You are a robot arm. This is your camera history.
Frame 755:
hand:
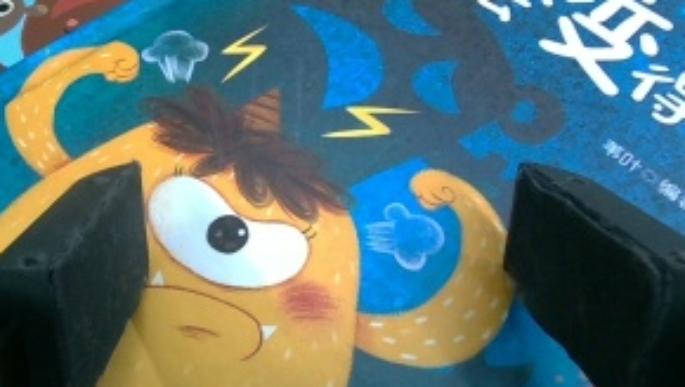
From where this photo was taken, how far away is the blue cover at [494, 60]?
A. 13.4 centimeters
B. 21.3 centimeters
A

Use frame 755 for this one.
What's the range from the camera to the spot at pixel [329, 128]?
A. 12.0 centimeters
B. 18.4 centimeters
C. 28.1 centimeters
A

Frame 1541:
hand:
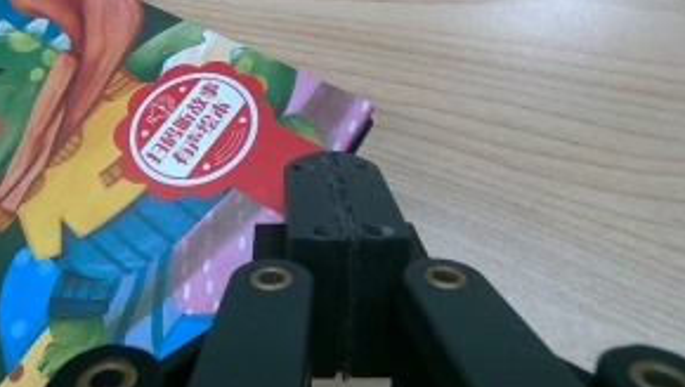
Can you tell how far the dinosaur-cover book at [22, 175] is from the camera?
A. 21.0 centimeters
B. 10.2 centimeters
B

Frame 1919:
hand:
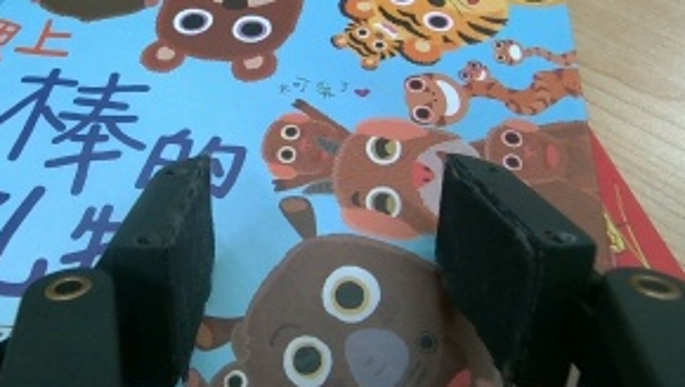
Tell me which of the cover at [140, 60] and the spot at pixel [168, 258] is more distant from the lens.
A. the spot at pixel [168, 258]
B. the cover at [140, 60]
B

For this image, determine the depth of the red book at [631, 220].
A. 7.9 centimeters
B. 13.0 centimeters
B

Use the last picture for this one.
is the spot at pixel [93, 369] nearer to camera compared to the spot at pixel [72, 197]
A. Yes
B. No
A

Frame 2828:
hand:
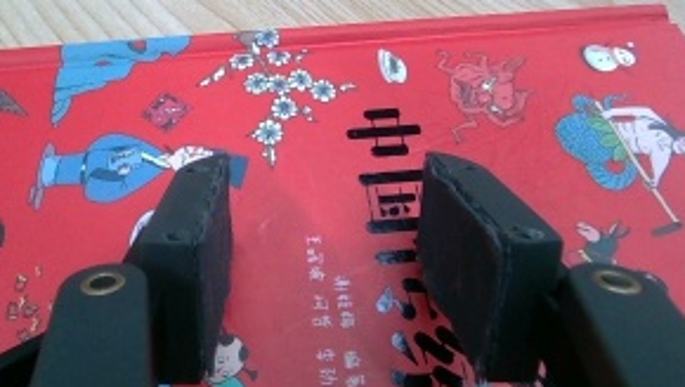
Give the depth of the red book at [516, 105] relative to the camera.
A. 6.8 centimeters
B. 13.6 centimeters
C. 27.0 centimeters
B

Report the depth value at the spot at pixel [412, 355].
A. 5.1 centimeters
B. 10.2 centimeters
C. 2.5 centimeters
B

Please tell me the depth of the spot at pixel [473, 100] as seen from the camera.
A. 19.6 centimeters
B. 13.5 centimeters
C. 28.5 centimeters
B

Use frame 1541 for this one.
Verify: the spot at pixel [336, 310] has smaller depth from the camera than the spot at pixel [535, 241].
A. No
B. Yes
B

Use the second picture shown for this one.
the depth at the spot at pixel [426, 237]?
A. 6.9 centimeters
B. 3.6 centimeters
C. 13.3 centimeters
C

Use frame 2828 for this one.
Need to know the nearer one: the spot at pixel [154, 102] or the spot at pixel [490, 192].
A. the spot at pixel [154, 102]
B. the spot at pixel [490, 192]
B

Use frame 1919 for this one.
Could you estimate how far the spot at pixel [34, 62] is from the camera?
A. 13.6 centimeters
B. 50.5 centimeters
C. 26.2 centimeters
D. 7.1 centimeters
A

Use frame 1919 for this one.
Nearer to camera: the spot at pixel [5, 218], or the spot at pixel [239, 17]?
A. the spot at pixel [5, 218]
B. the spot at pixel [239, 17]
A

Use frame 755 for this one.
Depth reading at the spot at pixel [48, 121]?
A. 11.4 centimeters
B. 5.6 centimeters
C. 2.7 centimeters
A

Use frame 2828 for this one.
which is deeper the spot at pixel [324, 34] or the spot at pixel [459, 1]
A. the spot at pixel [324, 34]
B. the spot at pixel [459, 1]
B

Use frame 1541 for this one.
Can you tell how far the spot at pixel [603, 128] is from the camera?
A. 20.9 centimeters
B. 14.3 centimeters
B

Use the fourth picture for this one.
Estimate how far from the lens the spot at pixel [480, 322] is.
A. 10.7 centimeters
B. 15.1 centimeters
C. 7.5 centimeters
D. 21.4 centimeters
C

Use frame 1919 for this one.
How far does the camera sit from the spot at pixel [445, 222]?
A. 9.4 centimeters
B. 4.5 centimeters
A

